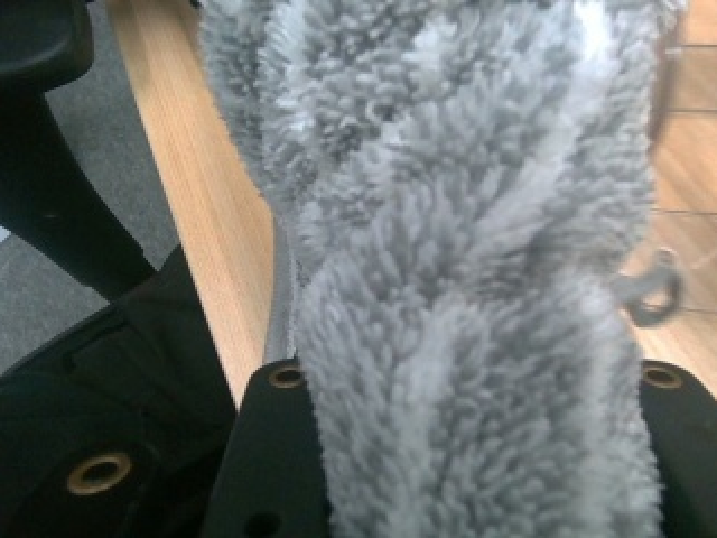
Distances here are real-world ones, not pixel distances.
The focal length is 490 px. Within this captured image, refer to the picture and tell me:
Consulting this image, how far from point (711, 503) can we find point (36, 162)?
404 mm

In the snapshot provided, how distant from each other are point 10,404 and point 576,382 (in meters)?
0.339

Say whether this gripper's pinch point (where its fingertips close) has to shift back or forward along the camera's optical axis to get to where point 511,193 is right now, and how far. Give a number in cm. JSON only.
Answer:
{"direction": "back", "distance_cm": 5.3}

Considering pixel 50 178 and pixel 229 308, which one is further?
pixel 50 178

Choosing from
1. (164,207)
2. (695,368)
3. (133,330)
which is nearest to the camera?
(695,368)

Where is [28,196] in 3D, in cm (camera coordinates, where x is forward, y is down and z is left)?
(36.5, -5.2, 23.4)

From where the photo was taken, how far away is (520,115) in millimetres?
59

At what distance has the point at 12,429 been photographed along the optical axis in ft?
0.927

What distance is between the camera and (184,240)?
0.830 ft

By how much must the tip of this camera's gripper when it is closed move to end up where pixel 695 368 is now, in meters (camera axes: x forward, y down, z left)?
(0.070, 0.033, -0.115)

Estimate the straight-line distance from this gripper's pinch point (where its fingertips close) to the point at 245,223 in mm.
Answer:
160

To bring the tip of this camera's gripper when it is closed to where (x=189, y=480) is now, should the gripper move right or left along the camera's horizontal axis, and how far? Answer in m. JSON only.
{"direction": "left", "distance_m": 0.043}

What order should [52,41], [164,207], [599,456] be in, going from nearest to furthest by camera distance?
[599,456] → [52,41] → [164,207]

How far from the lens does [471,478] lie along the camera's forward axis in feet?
0.178

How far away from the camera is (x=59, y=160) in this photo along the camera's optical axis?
36.0cm

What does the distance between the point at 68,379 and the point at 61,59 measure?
0.193 m

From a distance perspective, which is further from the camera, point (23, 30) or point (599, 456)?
point (23, 30)

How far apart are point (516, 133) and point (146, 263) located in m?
0.497

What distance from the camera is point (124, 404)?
311 millimetres

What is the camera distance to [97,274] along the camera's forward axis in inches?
18.28

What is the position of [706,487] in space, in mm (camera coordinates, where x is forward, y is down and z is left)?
(55, 27, -42)

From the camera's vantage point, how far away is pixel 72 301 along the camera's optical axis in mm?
1006

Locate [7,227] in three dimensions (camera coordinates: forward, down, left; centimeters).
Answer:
(39.1, -3.2, 26.4)

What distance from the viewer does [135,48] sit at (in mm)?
313

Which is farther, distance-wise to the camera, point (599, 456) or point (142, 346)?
point (142, 346)

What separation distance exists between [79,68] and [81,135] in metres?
1.022

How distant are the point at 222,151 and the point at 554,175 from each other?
23.7 cm
